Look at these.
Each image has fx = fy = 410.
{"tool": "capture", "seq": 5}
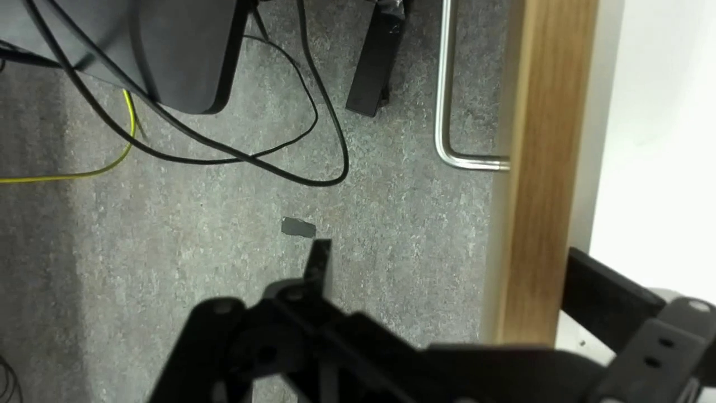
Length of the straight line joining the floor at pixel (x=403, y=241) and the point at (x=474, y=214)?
0.19 m
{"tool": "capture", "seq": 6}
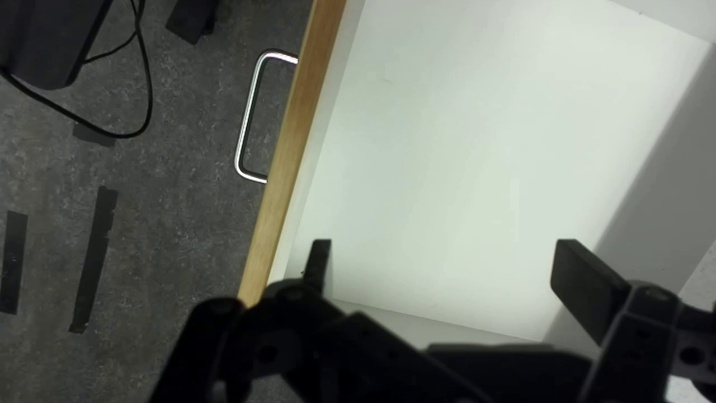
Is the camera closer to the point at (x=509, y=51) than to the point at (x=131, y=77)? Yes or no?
Yes
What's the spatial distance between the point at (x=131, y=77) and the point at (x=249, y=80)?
0.28 m
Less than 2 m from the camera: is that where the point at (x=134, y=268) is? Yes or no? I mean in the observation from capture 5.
Yes
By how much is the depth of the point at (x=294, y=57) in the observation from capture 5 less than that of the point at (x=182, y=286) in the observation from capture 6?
0.21 m
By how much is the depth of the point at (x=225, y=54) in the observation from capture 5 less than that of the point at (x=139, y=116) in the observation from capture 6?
0.80 m
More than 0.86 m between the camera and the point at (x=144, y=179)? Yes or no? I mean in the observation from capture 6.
Yes
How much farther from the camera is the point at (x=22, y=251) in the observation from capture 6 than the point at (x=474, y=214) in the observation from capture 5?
0.17 m
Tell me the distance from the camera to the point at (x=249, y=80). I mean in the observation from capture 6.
1.04 m
